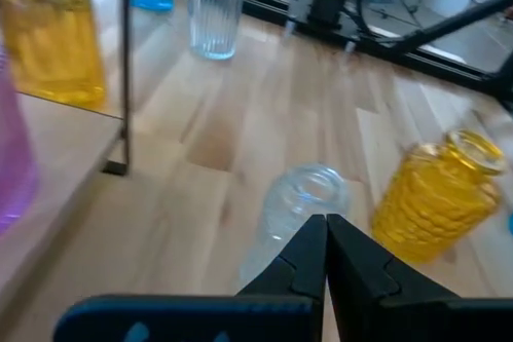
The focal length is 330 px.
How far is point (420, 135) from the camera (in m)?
0.432
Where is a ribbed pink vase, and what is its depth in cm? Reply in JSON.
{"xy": [2, 173], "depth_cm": 14.0}
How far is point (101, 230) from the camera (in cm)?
20.7
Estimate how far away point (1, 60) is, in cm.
12.8
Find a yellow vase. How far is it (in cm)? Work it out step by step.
Location: (441, 198)
Opposite edges: (406, 156), (467, 231)
Size in pixels = √((467 − 406)² + (231 − 156)²) = 97 px
Physical size ≈ 6.7 cm
Depth = focal length × physical size ÷ size in pixels = 330 × 6.7 ÷ 97 = 22.8 cm
